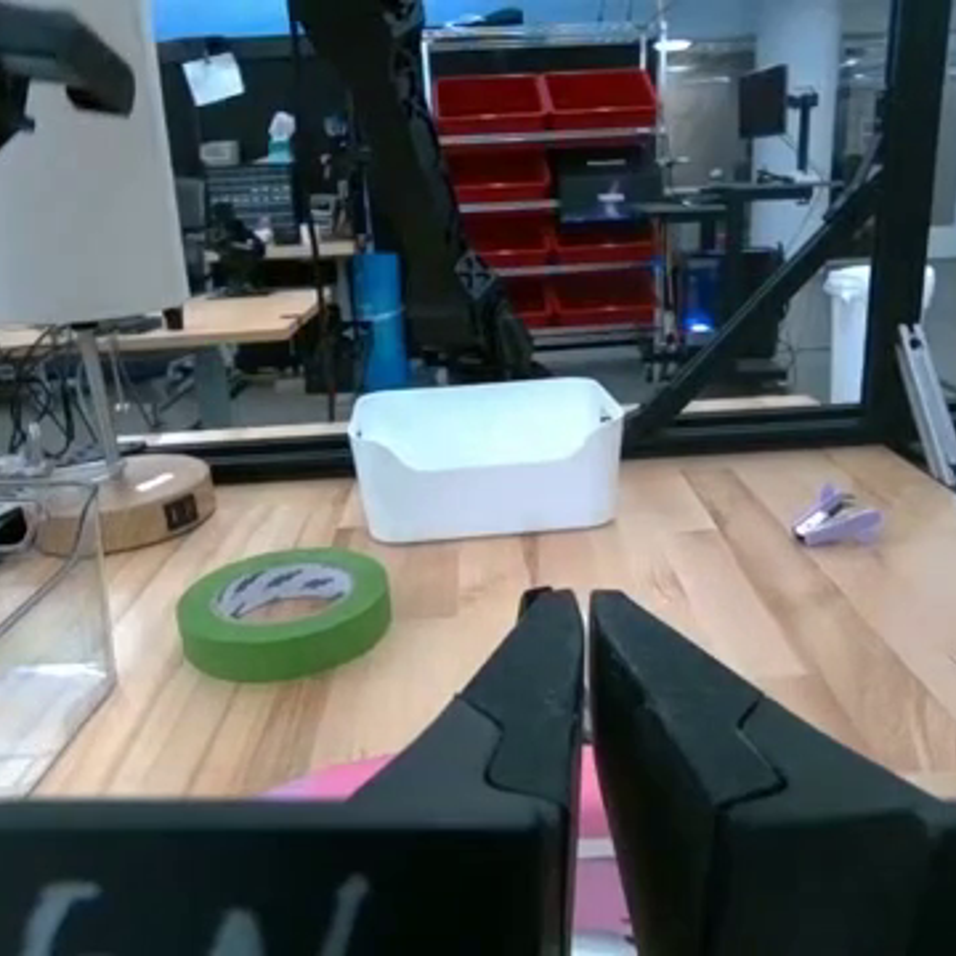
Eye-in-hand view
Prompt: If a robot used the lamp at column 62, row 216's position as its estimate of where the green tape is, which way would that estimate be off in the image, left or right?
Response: left

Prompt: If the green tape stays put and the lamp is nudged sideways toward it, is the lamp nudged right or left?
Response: right

